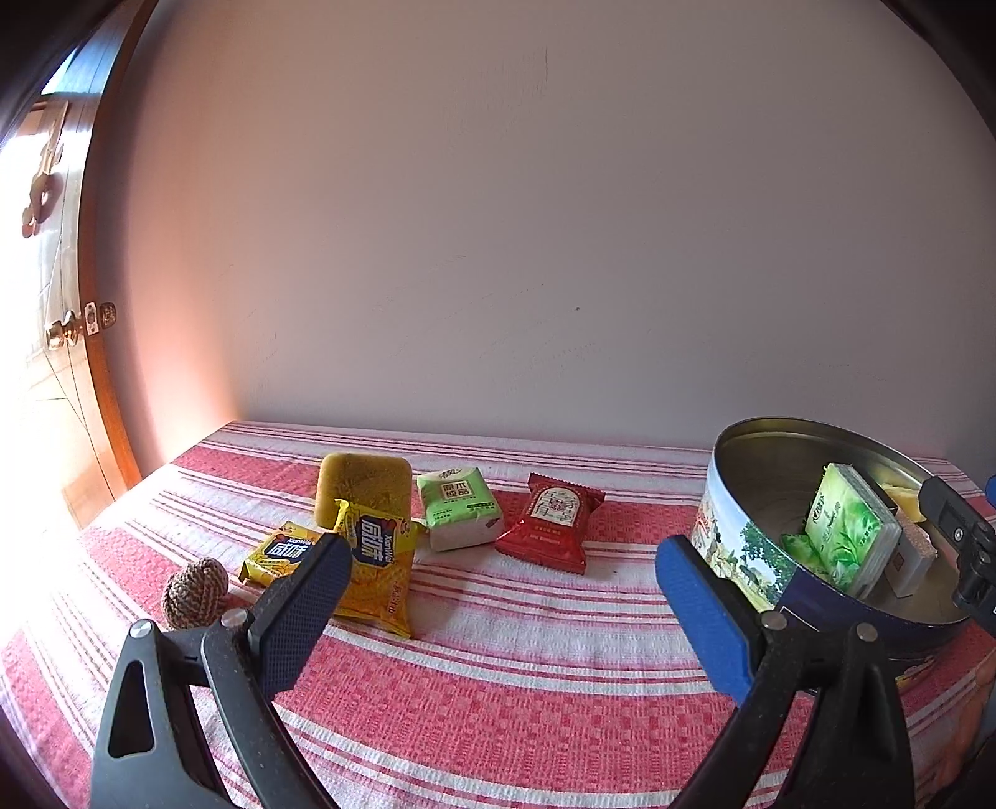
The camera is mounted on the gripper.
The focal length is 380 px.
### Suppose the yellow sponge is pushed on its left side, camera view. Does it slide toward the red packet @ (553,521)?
yes

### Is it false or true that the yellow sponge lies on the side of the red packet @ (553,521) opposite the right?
true

